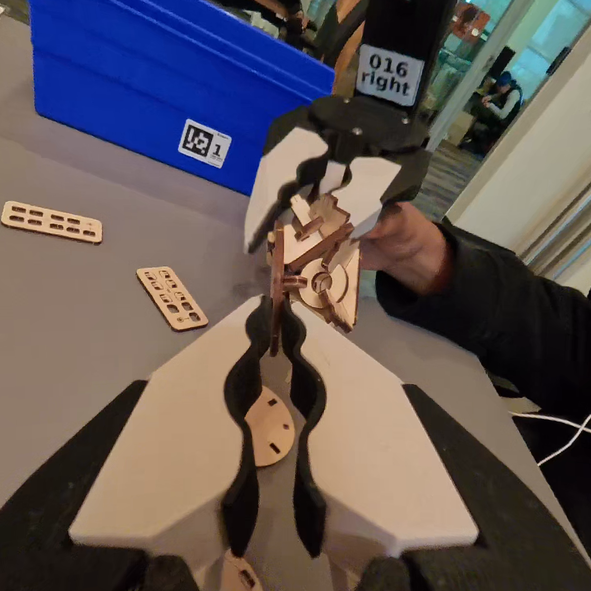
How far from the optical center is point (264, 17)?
5.343 ft

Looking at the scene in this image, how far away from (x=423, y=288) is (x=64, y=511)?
339mm

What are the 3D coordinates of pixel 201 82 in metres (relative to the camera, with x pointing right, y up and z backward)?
(-0.075, 0.164, -0.353)

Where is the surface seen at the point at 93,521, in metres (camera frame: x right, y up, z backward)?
(-0.032, -0.035, -0.062)

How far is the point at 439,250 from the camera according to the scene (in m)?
0.342

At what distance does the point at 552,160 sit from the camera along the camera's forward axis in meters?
2.929

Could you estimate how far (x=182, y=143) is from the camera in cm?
38.7

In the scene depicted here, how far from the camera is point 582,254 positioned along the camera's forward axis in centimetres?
285.4

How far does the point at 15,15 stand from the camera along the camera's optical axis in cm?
241.9

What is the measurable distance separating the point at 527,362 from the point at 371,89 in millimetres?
271

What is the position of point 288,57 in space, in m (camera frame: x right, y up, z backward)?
(-0.009, 0.274, -0.533)

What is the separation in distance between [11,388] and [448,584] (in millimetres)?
187

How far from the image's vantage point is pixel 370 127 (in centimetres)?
26.7

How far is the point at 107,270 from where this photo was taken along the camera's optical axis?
0.849 feet

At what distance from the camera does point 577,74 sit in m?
2.667
